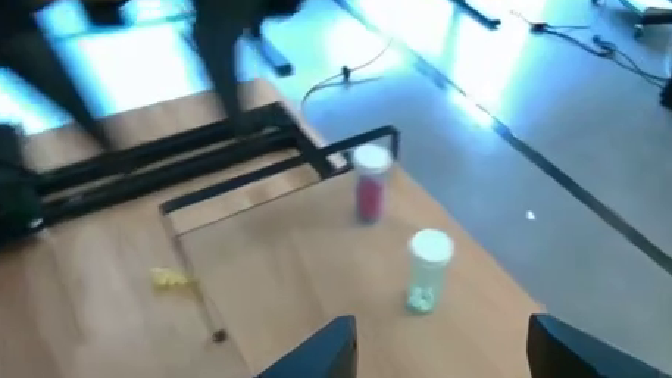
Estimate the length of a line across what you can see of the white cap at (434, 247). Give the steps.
True size ≈ 2.8 cm
Endpoints: (409, 247), (453, 247)
Size in the image = 453 - 409 = 44 px
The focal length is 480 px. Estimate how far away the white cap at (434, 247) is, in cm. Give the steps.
Depth = focal length · true size / size in the image = 480 · 2.8 / 44 = 30.5 cm
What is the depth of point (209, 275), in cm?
33.8
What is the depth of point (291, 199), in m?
0.395
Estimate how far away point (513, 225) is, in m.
1.802
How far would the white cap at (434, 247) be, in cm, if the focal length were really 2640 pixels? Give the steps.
Depth = focal length · true size / size in the image = 2640 · 2.8 / 44 = 168.0 cm
